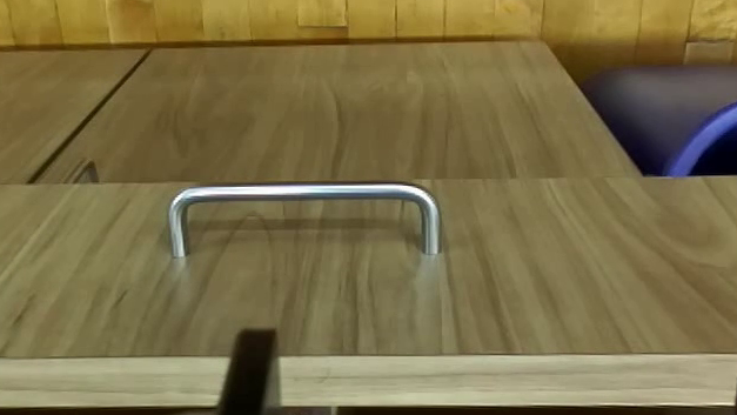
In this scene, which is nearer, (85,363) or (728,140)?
(85,363)

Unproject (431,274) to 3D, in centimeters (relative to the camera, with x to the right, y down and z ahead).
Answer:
(2.4, 2.6, 32.6)

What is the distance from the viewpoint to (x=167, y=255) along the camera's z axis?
13.59 inches

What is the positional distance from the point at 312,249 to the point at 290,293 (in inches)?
1.35

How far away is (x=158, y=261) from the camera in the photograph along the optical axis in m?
0.339

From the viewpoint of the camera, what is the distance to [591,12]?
3.266 ft

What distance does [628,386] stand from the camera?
278 mm

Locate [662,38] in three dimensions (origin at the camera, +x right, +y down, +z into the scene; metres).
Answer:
(0.333, -0.191, 1.008)

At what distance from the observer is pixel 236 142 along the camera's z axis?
2.203 ft

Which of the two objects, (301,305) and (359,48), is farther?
(359,48)

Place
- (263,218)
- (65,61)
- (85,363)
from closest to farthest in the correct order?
(85,363)
(263,218)
(65,61)

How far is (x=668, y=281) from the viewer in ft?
1.042

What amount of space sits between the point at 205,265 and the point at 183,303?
2.9 cm

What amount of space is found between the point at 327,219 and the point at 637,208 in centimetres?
13.3

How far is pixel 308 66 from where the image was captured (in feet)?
2.876

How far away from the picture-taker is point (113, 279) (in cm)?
32.7

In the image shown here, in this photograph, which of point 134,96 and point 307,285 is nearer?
point 307,285

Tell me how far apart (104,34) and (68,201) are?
69.8cm

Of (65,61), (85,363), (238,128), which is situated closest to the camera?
(85,363)

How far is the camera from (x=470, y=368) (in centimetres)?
27.7

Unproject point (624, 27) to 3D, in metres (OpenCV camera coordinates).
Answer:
(0.289, -0.202, 1.003)

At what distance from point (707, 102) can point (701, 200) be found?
39.7 centimetres

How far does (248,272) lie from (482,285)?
8.9cm
